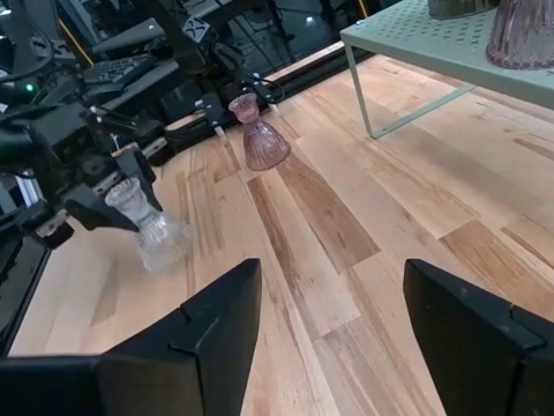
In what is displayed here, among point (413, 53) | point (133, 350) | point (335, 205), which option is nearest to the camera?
point (133, 350)

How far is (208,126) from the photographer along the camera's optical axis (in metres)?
0.708

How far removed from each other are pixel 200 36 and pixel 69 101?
249 mm

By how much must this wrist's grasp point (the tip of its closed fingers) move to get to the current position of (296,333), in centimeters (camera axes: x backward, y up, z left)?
(-19.0, -8.1, 0.2)

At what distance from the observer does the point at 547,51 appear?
0.625ft

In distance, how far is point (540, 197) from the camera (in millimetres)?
299

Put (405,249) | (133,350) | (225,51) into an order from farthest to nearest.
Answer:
(225,51), (405,249), (133,350)

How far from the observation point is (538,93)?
18.6 cm

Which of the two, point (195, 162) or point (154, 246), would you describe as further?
point (195, 162)

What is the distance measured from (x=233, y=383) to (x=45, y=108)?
1.433ft

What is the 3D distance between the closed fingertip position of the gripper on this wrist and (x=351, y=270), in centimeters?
22.3

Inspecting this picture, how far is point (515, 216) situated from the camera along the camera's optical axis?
11.60 inches

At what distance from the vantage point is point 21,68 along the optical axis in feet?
1.462

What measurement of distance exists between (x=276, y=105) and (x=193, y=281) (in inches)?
16.30

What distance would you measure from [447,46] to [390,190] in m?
0.156

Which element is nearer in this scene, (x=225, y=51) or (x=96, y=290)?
(x=96, y=290)

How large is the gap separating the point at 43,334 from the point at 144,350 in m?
0.469

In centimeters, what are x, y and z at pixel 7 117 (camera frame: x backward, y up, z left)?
(-41.8, 9.7, 28.8)

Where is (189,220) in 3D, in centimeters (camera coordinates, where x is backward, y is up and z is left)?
(-50.7, -1.6, 11.5)

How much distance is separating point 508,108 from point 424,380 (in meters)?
0.336

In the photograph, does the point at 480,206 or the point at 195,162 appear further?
the point at 195,162

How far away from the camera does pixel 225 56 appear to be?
0.639 meters

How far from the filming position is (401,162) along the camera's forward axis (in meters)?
0.415

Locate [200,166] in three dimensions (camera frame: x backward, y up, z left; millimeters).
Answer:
(-624, 67, 125)

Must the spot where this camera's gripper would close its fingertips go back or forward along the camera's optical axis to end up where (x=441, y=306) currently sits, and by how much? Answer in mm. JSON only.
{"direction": "back", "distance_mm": 27}

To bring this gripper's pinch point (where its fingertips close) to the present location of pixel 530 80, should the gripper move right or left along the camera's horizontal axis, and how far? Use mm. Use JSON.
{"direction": "right", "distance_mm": 118}

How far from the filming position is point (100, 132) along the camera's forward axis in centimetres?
41.5
